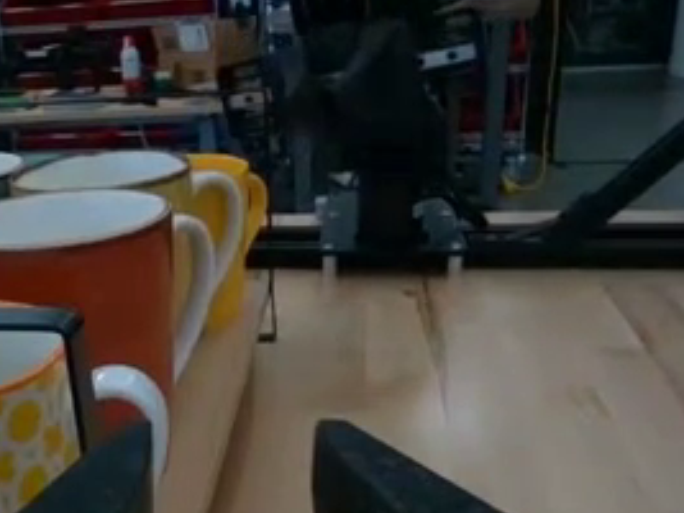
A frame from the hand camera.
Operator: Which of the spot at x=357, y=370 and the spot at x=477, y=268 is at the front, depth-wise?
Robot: spot at x=357, y=370
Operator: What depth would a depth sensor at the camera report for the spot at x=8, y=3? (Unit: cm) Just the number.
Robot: 374.1
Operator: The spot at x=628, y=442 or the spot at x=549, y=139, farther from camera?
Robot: spot at x=549, y=139
